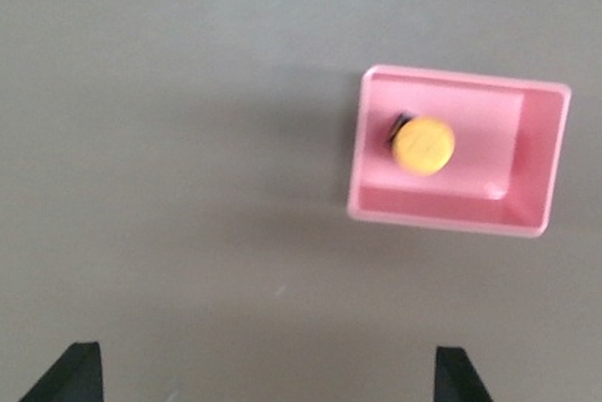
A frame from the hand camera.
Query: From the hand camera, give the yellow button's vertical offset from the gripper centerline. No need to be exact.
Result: 0.04 m up.
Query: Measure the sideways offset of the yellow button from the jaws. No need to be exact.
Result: 0.09 m to the right.
